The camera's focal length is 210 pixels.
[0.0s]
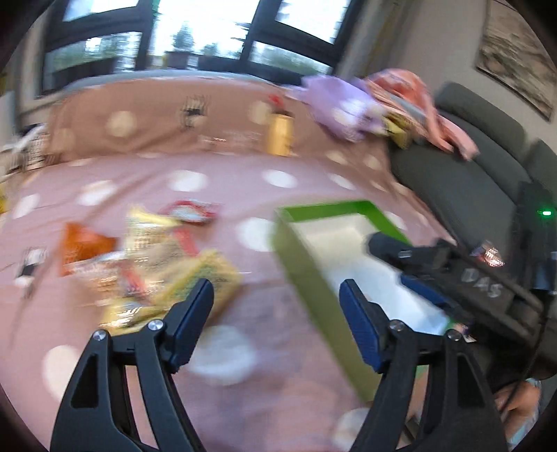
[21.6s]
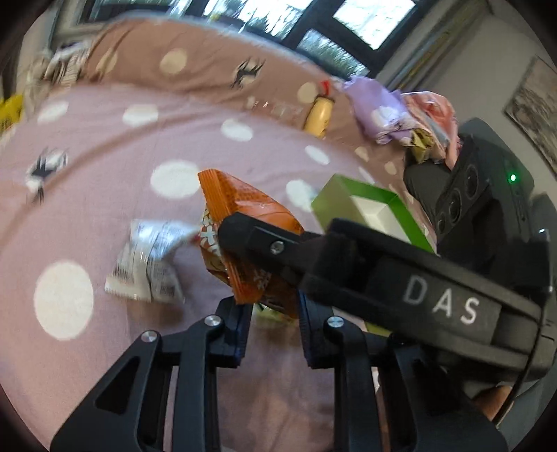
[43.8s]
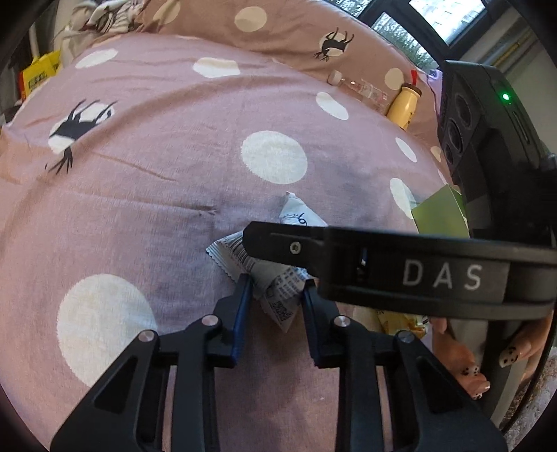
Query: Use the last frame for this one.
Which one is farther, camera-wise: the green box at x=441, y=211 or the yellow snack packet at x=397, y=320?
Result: The green box is more distant.
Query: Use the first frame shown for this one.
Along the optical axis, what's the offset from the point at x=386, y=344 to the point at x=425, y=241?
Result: About 17.4 inches further away.
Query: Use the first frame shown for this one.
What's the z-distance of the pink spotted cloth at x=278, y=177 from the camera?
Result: Estimated at 19.1 inches.
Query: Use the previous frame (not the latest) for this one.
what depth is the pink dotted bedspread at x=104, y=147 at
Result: Estimated at 7.9 inches.
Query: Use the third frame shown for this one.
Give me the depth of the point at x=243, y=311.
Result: It's 3.5 inches away.
